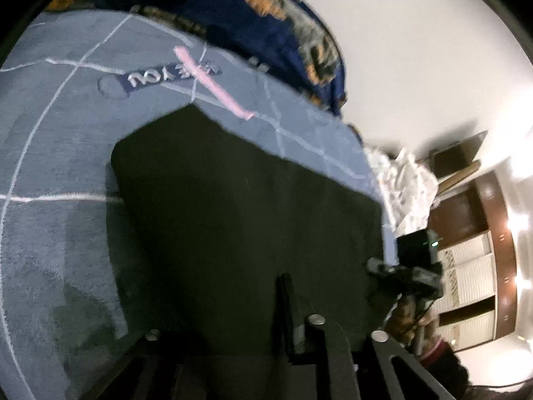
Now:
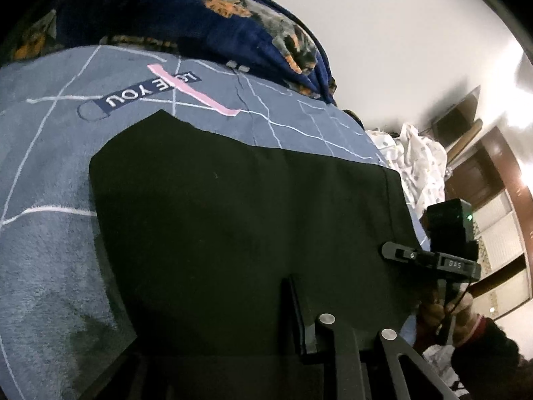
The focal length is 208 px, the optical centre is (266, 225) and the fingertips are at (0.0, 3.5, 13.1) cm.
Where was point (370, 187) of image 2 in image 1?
[357, 208]
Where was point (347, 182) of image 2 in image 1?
[339, 200]
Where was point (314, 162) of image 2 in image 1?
[312, 175]
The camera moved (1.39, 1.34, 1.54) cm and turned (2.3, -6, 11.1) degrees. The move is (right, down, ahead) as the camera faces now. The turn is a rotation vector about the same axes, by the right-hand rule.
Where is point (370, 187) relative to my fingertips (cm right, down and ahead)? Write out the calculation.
Same point in image 1: (357, 208)
Lens distortion: too large to triangulate
Estimated depth ~ 20.2 cm
Right of the camera ~ 11.3 cm
Down from the camera ~ -4.1 cm
From the fingertips = (right, down, depth) - fingertips = (11.3, -4.1, 20.2) - (0.0, 3.5, 13.1) = (11.3, -7.6, 7.1) cm
Between the fingers? no
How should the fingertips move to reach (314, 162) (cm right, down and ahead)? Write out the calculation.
Same point in image 1: (312, 175)
Lens distortion: too large to triangulate
Estimated depth ~ 18.0 cm
Right of the camera ~ 4.4 cm
Down from the camera ~ -5.7 cm
From the fingertips = (right, down, depth) - fingertips = (4.4, -5.7, 18.0) - (0.0, 3.5, 13.1) = (4.4, -9.2, 4.9) cm
Between the fingers? no
